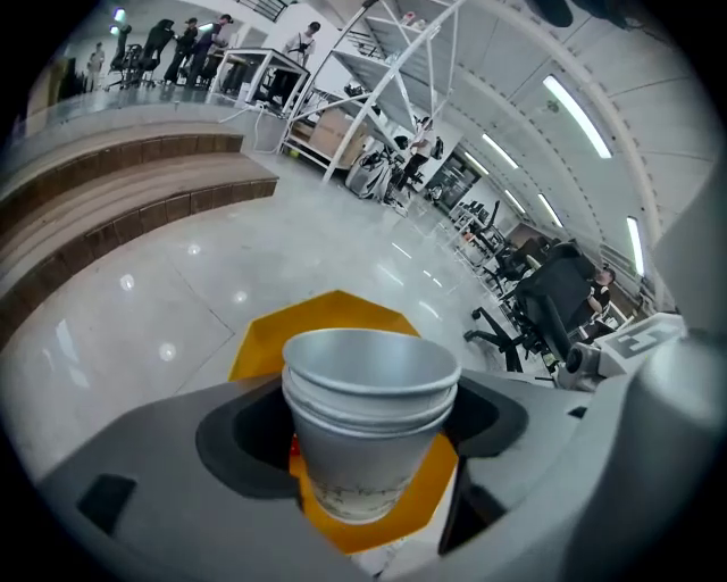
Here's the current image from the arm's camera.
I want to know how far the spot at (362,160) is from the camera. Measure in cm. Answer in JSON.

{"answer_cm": 122.4}

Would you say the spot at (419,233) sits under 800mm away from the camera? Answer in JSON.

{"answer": false}

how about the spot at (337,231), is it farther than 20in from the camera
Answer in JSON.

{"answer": true}

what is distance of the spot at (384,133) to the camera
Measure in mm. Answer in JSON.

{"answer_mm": 1330}

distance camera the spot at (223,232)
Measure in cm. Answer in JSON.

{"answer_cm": 45.6}

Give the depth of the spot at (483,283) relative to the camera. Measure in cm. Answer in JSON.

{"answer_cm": 228.2}

